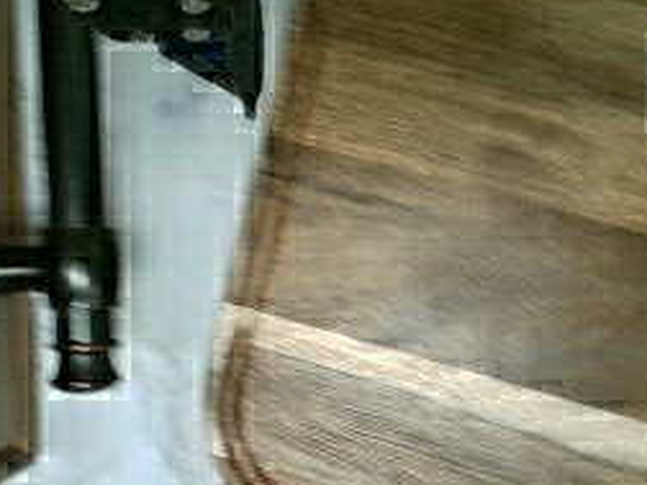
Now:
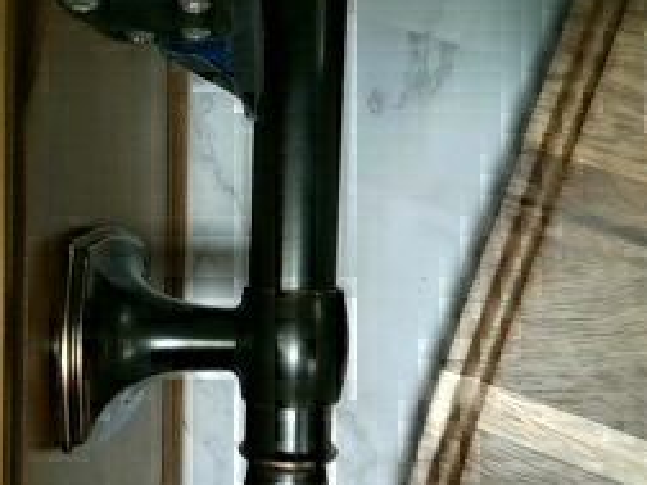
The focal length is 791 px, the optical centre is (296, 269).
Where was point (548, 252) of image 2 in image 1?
[292, 211]
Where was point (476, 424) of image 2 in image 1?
[251, 342]
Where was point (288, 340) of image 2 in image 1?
[71, 260]
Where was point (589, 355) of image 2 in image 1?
[325, 284]
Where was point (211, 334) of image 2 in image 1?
[22, 265]
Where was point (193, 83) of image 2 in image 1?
[24, 102]
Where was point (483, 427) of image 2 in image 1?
[257, 343]
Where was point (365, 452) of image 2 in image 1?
[181, 376]
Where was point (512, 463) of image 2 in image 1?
[278, 368]
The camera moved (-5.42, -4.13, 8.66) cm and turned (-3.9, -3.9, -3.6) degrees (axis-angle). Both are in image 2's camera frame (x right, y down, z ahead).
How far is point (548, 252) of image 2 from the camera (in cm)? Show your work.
Same point in image 1: (292, 211)
Lens distortion: small
Without the rotation = (292, 211) rotated by (3.9, 3.9, 3.6) degrees = (351, 158)
Disparity in x = 351 - 548 = -197 px
Pixels from centre = 351 - 296 = 55 px
Depth = (focal length × move right - pixels from centre × move ahead) / disparity = (791 × (-5.42) - 55 × 8.66) / (-197) = (-4287.22 - 476.3) / (-197) = -4763.52 / (-197) = 24.2 cm
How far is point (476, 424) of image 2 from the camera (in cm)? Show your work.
Same point in image 1: (251, 342)
Lens distortion: small
Without the rotation = (251, 342) rotated by (3.9, 3.9, 3.6) degrees = (302, 287)
Disparity in x = 302 - 476 = -174 px
Pixels from centre = 302 - 296 = 6 px
Depth = (focal length × move right - pixels from centre × move ahead) / disparity = (791 × (-5.42) - 6 × 8.66) / (-174) = (-4287.22 - 51.96) / (-174) = -4339.18 / (-174) = 24.9 cm
